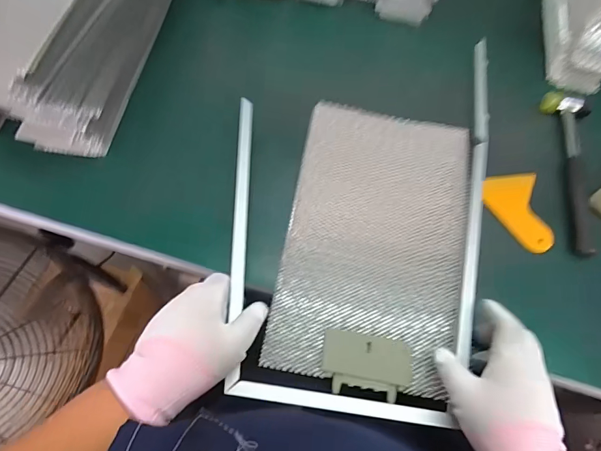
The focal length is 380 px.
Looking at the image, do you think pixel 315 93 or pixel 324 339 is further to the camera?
pixel 315 93

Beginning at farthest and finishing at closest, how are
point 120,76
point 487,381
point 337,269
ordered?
point 120,76 > point 337,269 > point 487,381

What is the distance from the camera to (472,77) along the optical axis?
55.5 cm

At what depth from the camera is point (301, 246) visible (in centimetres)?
41.7

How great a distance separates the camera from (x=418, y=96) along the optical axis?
0.59 metres

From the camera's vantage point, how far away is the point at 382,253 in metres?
0.43

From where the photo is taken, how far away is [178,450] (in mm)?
181

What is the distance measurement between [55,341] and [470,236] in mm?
733

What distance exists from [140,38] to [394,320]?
1.635 ft

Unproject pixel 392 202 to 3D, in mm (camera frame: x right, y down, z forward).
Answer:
(113, -28, 462)

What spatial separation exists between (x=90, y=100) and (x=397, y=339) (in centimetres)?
42.0

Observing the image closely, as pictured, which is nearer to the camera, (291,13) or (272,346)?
(272,346)

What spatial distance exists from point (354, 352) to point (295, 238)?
135 millimetres

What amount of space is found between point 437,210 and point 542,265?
0.14m

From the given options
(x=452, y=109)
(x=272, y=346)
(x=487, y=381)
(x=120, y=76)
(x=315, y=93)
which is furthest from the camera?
(x=315, y=93)

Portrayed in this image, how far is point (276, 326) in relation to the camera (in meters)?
0.37

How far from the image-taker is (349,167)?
0.48 metres

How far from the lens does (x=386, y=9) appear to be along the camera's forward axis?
593 millimetres

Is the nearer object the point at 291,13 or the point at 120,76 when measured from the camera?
the point at 120,76

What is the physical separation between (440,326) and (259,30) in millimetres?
534

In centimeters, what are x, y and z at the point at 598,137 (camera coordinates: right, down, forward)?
(46.2, -13.7, 58.5)

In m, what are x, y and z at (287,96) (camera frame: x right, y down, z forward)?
(-0.021, -0.213, 0.624)

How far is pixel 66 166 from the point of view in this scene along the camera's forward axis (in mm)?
541
